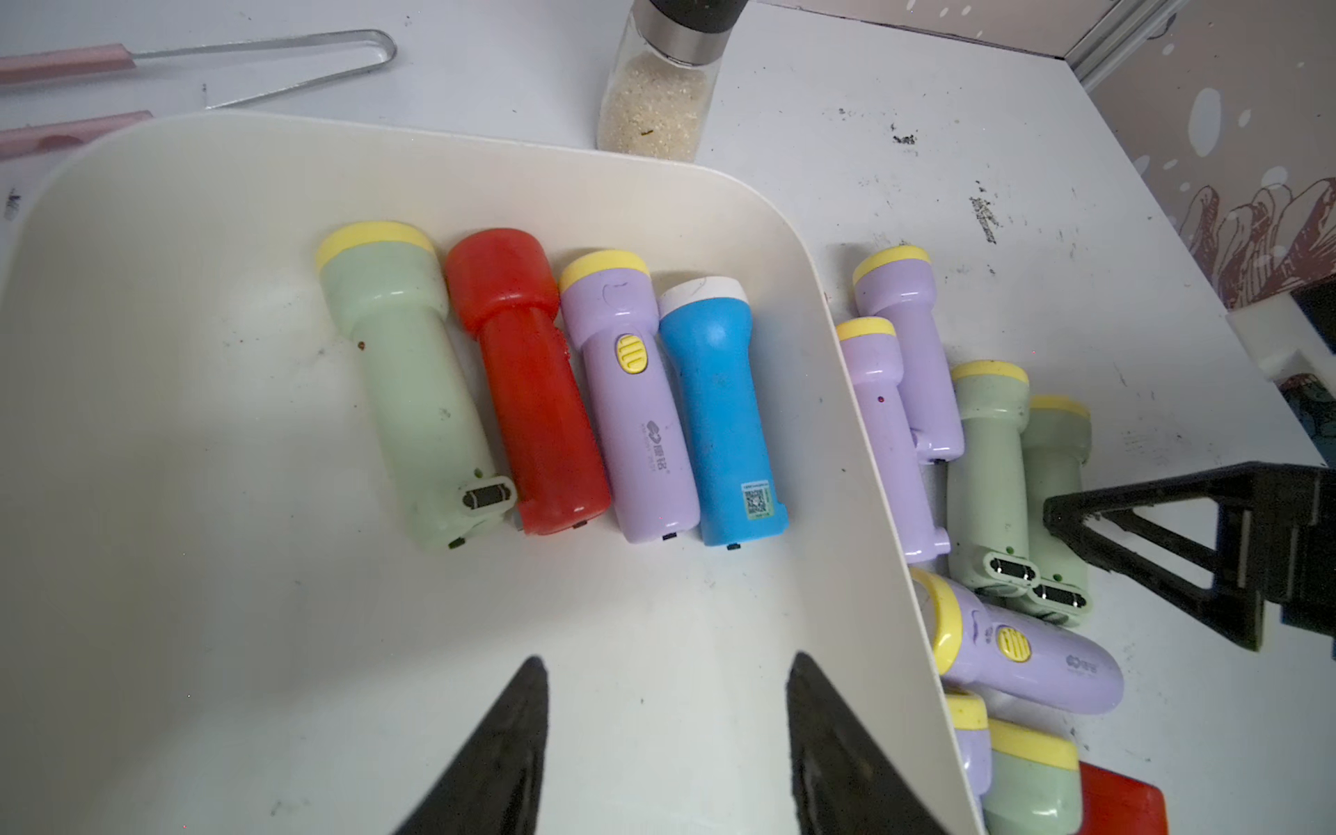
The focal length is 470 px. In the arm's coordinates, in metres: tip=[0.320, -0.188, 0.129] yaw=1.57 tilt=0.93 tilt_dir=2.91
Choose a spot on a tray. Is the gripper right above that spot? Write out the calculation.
Tray: at (181, 507)
Going straight down, the gripper lands at: (583, 653)
Offset right in the image ≈ -0.150 m
Offset up in the image ≈ 0.046 m
Image right, in the arm's axes = (cos(yaw), sin(yaw)) = (cos(1.57), sin(1.57)) = (0.001, 1.000)
Image up, in the arm's axes = (-sin(yaw), cos(yaw)) = (-1.000, 0.001)
Move = offset right × image right + offset up × image up = -0.150 × (0.001, 1.000) + 0.046 × (-1.000, 0.001) = (-0.046, -0.150) m
Goal = tip + move = (0.320, -0.188) + (-0.046, -0.150) = (0.274, -0.338) m
Length of the move = √((-0.046)² + (-0.150)²) = 0.157 m
Lined up (within 0.02 m)? 0.157 ≥ 0.02, so no
